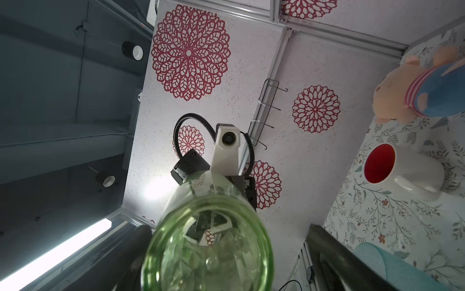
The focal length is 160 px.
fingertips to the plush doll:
Right 35 cm, then up 3 cm, then forward 25 cm.
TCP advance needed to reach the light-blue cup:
5 cm.
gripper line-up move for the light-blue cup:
Right 24 cm, then down 17 cm.
